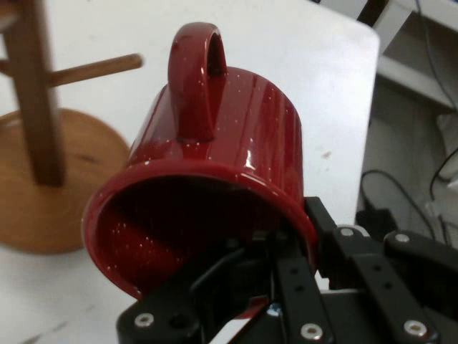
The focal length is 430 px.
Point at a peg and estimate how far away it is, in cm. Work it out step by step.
Location: (93, 70)
Edges: (48, 80), (142, 59)
Apparent size = √((142 - 48)² + (80 - 59)²) = 96 px
Real size ≈ 6.2 cm
Distance from the camera = focal length · real size / apparent size = 430 · 6.2 / 96 = 27.8 cm
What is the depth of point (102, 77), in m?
0.481
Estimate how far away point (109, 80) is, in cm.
48.2
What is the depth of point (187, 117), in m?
0.147
